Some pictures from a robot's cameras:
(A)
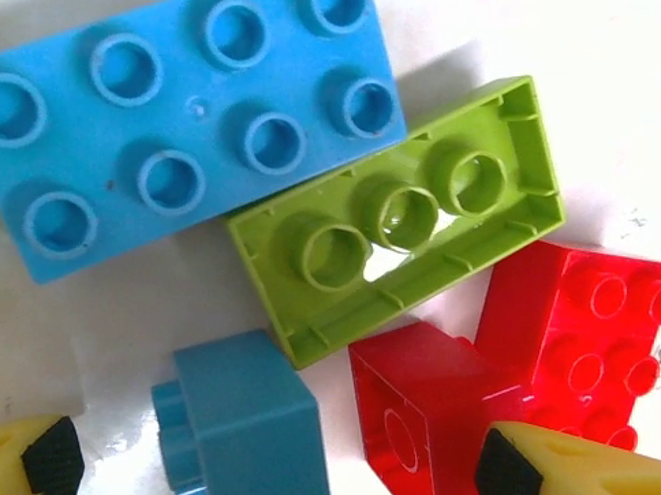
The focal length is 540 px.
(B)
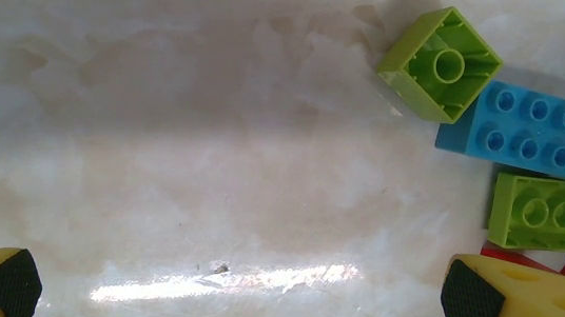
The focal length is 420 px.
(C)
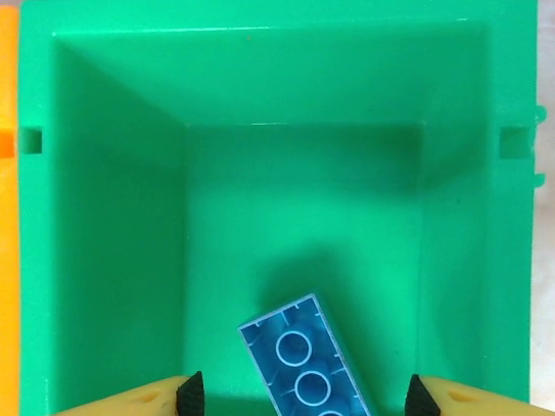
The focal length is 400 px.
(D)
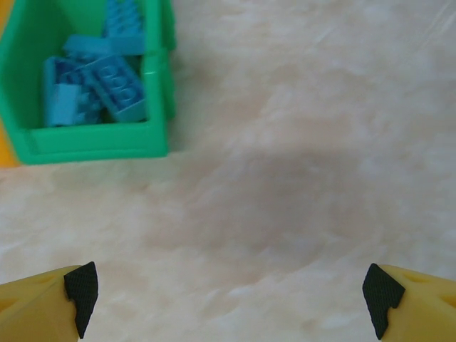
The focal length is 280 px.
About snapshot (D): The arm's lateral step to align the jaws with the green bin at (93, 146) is 0.104 m left.
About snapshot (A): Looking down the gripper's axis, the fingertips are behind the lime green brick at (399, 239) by 0.025 m.
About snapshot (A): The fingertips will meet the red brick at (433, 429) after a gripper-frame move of 0.026 m right, 0.006 m up and 0.002 m back.
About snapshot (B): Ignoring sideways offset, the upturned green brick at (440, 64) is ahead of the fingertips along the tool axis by 0.087 m.
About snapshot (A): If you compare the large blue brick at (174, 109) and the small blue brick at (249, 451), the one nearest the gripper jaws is the small blue brick.
